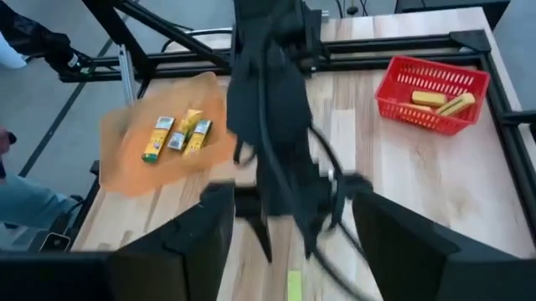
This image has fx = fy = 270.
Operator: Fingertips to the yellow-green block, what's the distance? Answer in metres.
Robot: 0.338 meters.
